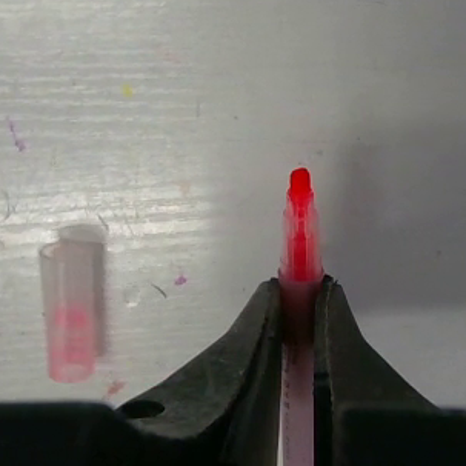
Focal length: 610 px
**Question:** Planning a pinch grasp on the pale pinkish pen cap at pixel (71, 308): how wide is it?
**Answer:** About 1.7 cm.

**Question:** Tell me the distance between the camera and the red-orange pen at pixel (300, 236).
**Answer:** Somewhere near 13.7 cm.

